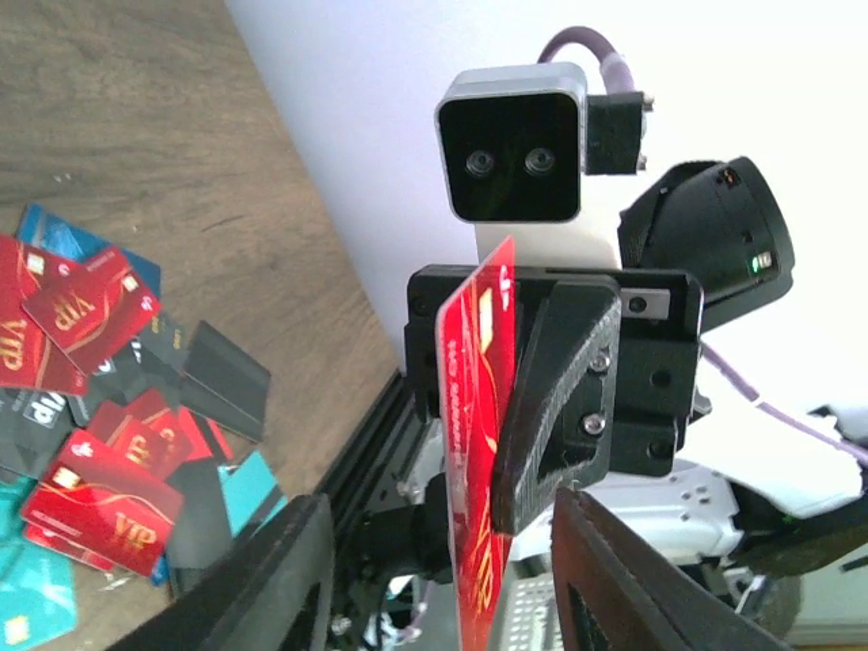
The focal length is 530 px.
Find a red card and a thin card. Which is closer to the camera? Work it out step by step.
Red card: pixel (98, 308), depth: about 33.7 cm
Thin card: pixel (95, 498), depth: about 30.2 cm
Depths: 30.2 < 33.7
Closer to the camera: thin card
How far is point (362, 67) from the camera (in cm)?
66.1
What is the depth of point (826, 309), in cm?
62.8
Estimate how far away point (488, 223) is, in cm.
17.5
